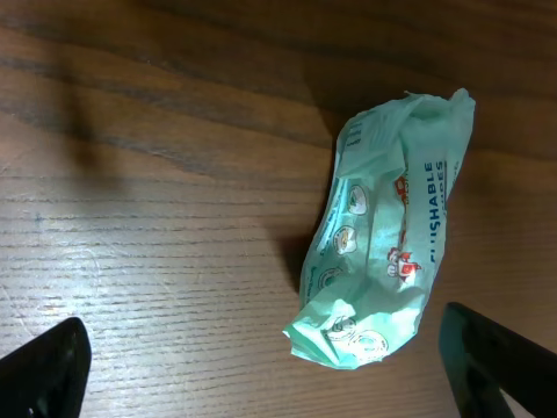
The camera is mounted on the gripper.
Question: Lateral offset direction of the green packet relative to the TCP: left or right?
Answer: right

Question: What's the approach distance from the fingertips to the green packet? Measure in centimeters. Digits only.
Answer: 5.1

